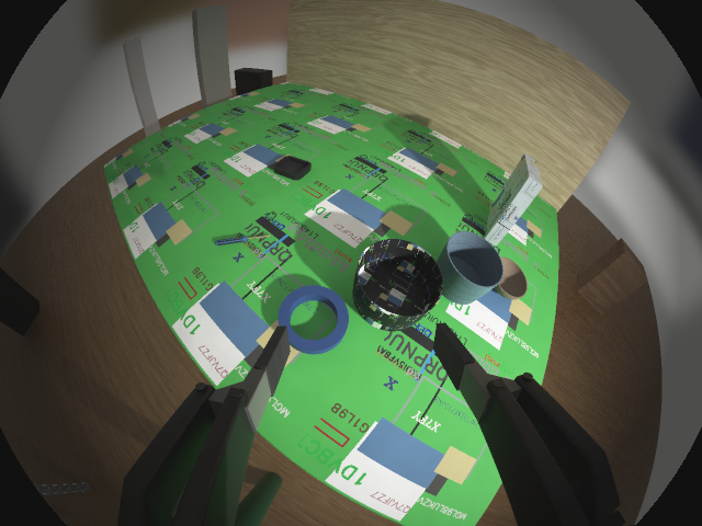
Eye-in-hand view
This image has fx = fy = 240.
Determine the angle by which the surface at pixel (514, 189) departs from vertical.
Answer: 1°
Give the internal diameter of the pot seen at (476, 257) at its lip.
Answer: 12.0 centimetres
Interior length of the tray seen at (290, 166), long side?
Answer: 7.3 centimetres
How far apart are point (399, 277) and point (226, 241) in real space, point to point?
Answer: 34.4 centimetres
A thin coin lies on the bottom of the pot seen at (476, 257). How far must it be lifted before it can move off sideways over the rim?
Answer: 7.5 centimetres
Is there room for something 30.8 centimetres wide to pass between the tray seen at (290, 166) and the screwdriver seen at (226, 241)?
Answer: no
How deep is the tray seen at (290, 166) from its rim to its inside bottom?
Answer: 1.0 centimetres
